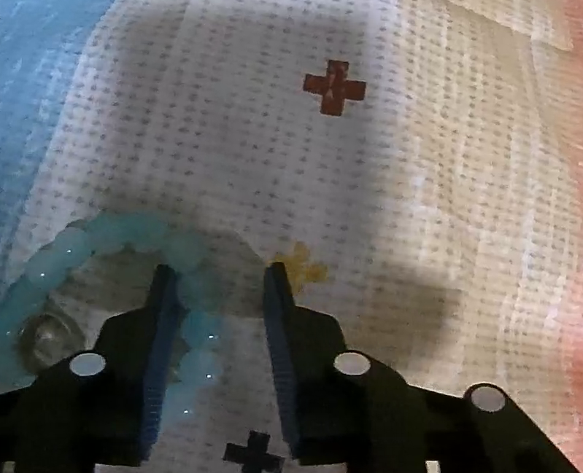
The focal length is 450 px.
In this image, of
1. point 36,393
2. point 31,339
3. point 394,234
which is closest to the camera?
point 36,393

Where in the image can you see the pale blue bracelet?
(110, 280)

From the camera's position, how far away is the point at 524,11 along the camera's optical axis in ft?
0.55

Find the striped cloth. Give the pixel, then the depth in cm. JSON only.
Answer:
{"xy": [446, 4], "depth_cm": 15.7}

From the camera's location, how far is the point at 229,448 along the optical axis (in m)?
0.11

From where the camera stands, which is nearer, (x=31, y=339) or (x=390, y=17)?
(x=31, y=339)

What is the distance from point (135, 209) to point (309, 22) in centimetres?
8.6

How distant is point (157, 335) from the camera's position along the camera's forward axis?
0.09 meters

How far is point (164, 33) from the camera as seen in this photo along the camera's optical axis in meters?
0.14

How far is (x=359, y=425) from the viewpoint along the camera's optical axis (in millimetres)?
72

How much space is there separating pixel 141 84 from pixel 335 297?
8.8 centimetres

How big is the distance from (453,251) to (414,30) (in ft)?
0.27

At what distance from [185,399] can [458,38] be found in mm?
156

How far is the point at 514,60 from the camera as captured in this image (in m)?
0.16

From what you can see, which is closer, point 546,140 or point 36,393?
point 36,393

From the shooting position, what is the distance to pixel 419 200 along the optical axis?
13.7cm

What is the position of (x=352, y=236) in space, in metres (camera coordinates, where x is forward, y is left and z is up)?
(0.131, -0.018, 0.000)

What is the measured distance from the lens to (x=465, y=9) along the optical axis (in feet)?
0.52

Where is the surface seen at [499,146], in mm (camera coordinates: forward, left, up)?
(147, -76, 29)
